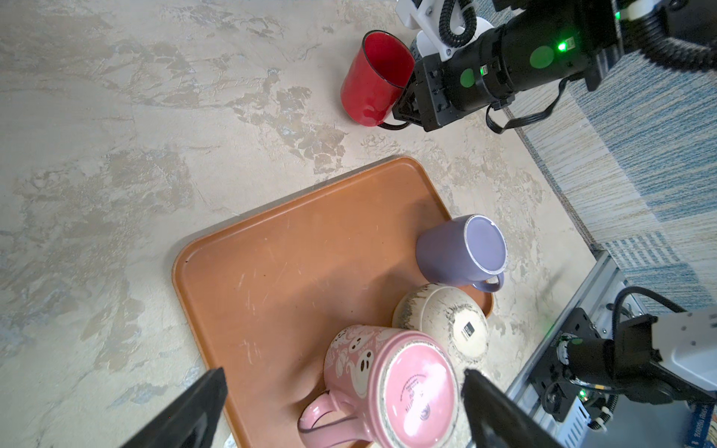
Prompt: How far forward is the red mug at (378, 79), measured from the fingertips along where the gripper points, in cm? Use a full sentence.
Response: Depth-wise, along the approach, the red mug at (378, 79) lies in front of the fingers by 31.2 cm.

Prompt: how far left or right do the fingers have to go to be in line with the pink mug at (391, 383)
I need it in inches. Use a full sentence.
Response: The left-right offset of the pink mug at (391, 383) with respect to the end effector is 1.5 in right.

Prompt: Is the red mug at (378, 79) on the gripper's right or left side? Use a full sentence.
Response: To bring the tool in line with the red mug at (378, 79), nudge it right.

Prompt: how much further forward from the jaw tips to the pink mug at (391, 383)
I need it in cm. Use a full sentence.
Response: Along the gripper's pointing direction, the pink mug at (391, 383) lies ahead of the fingertips by 5.6 cm.

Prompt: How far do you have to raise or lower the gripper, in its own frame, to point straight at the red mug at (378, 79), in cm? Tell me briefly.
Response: You'd move 9.0 cm up.

